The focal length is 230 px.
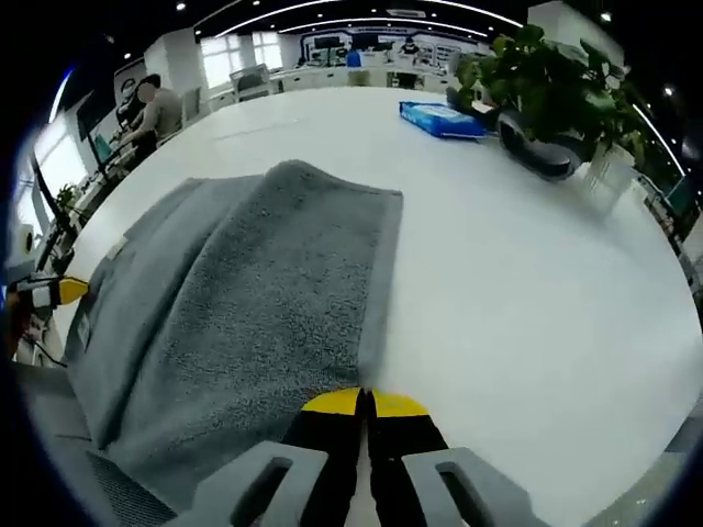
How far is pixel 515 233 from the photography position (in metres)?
0.194

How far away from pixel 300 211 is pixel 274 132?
33.3 centimetres

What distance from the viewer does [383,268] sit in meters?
0.161

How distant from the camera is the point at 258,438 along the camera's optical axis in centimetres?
9.0

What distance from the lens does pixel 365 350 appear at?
0.121 metres

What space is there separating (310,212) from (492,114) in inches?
18.57

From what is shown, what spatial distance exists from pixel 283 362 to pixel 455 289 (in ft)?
0.408

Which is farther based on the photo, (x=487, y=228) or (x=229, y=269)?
(x=487, y=228)

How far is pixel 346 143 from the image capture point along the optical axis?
12.25 inches

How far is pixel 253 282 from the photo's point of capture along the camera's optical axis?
0.146 meters

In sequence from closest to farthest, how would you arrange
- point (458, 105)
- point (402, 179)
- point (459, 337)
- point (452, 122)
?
point (459, 337) → point (402, 179) → point (452, 122) → point (458, 105)

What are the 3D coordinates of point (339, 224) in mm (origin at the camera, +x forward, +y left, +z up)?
(181, 17, 45)

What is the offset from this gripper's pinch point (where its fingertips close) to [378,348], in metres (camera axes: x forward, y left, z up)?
(0.008, 0.001, 0.014)

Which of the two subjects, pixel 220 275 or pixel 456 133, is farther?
pixel 456 133

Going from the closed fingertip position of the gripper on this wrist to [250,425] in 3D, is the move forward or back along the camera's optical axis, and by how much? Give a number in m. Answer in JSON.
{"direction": "back", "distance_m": 0.035}

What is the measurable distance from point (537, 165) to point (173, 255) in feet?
1.747

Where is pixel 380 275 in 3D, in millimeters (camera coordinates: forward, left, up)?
(156, -13, 4)

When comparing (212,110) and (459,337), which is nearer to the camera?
(459,337)

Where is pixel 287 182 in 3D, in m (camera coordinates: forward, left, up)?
(0.191, 0.068, 0.090)

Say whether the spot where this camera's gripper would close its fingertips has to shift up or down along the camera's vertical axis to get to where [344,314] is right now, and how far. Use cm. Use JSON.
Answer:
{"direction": "up", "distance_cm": 3.5}

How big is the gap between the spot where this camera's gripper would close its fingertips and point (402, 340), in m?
0.025

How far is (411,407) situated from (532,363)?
10.5 cm

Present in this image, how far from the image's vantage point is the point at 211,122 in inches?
23.72

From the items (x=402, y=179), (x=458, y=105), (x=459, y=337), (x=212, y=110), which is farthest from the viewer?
(x=212, y=110)

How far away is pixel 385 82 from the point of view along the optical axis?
305.0 cm

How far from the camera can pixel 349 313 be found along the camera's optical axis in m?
0.134

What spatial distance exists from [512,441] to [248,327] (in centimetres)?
18.0
